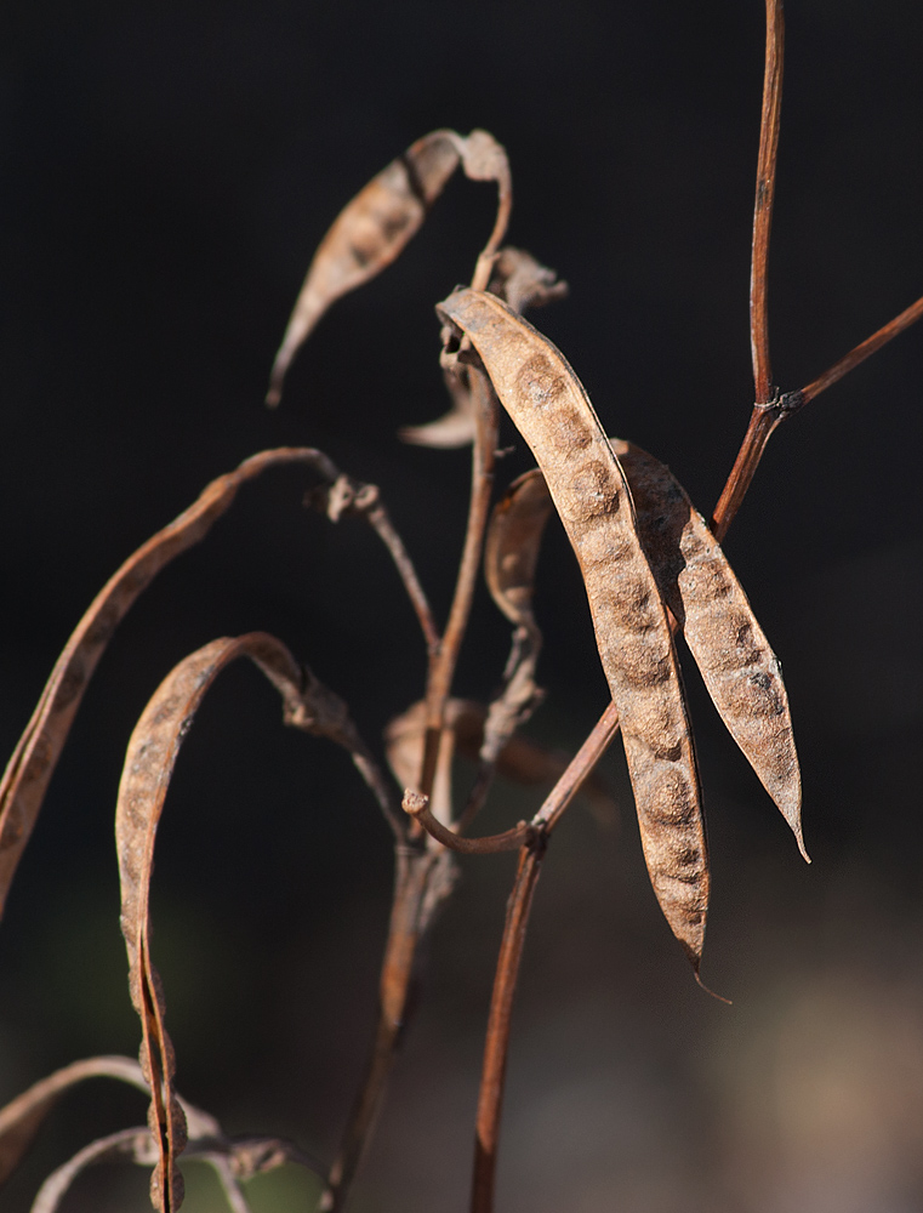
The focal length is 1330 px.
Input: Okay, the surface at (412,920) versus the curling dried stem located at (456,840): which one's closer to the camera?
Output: The curling dried stem located at (456,840)
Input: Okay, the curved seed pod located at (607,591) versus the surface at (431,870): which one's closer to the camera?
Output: The curved seed pod located at (607,591)
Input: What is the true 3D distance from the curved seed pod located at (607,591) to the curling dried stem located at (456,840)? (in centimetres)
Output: About 3.2 centimetres
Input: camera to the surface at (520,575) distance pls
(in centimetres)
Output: About 19.0 centimetres
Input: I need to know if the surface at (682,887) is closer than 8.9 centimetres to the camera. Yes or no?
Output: No
